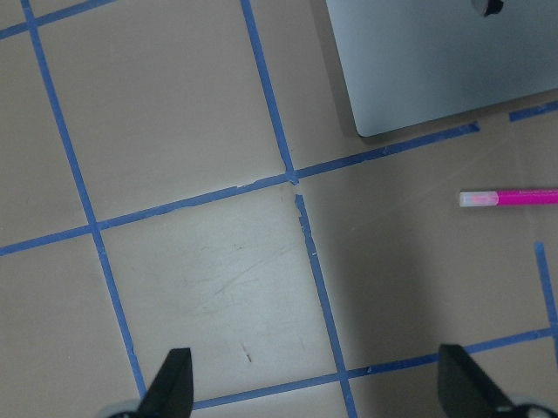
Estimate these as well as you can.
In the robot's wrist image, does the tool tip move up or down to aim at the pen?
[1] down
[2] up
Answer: 2
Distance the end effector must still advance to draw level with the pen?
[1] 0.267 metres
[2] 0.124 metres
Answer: 1
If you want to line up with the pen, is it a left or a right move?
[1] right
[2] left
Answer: 1
